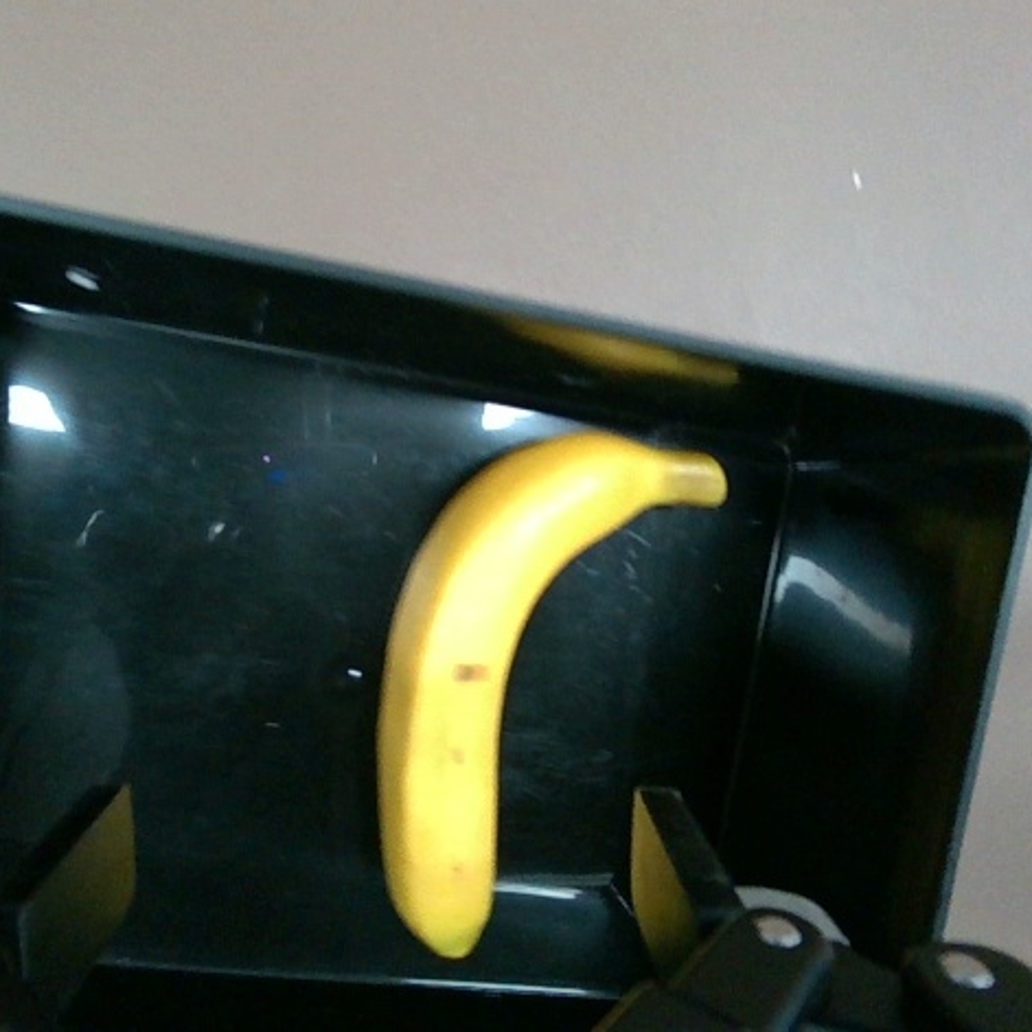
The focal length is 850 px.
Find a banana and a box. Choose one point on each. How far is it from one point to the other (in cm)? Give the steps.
Banana: pixel (485, 660), depth ~ 26.5 cm
Box: pixel (976, 618), depth ~ 22.7 cm
Gap across the image ~ 13.1 cm
Depth gap = 26.5 - 22.7 = 3.8 cm
Total distance = sqrt(gap across the image**2 + depth gap**2) = sqrt(13.1**2 + 3.8**2) = 13.6 cm
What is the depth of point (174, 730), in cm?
29.1
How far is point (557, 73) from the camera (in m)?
0.29
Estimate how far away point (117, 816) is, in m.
0.14
